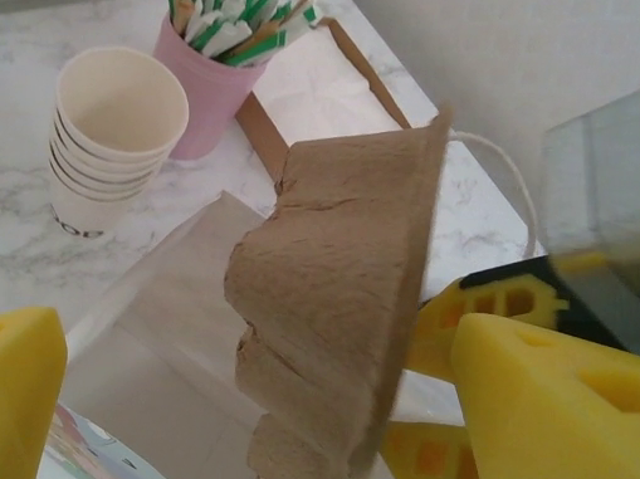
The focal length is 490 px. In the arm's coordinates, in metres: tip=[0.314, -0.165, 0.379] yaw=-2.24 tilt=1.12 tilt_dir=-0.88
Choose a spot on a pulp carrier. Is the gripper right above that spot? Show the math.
Pulp carrier: at (338, 299)
Where the gripper would land: (70, 451)
Offset right in the picture ≈ 0.016 m
Offset up in the picture ≈ 0.009 m
Picture right, in the arm's axes = (cos(yaw), sin(yaw)) = (cos(-2.24), sin(-2.24)) = (-0.620, -0.784)
Picture up, in the arm's axes = (-sin(yaw), cos(yaw)) = (0.784, -0.620)
Move = offset right × picture right + offset up × picture up = 0.016 × (-0.620, -0.784) + 0.009 × (0.784, -0.620) = (-0.003, -0.018) m
Goal = tip + move = (0.314, -0.165) + (-0.003, -0.018) = (0.311, -0.183) m
Length of the move = √((-0.003)² + (-0.018)²) = 0.018 m
Lined up (within 0.02 m)? 0.018 < 0.02, so yes
